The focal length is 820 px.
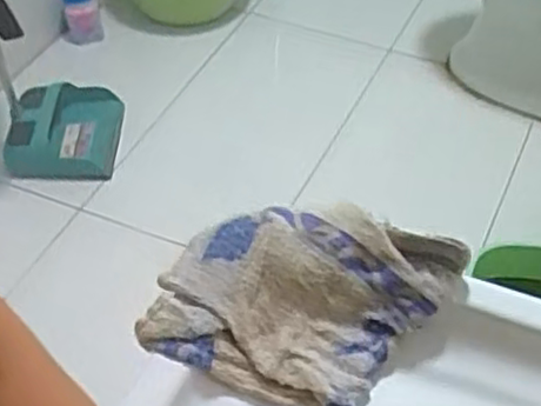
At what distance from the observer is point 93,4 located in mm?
2117

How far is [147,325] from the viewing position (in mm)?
477

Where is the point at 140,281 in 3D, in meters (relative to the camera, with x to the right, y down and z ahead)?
(-0.278, 0.170, 1.765)

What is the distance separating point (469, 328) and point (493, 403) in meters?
0.046

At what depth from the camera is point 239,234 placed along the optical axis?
1.689ft

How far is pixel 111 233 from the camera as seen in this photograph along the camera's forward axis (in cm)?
176.5

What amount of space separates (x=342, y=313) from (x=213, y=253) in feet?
0.290

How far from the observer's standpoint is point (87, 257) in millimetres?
1794

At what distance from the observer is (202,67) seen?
228.6cm

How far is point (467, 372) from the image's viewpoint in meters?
0.483

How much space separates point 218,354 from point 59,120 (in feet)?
5.007

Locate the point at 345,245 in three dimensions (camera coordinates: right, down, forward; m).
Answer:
(0.046, 0.026, 0.506)

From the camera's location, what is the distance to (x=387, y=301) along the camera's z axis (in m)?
0.498

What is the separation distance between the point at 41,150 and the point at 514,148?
1.120 metres

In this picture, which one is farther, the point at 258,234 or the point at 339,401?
the point at 258,234

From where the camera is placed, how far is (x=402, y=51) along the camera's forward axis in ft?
7.099

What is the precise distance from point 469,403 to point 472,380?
1.4 centimetres

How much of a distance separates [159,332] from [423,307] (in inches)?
6.25

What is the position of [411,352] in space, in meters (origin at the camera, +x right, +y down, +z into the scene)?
(0.086, 0.091, 0.491)
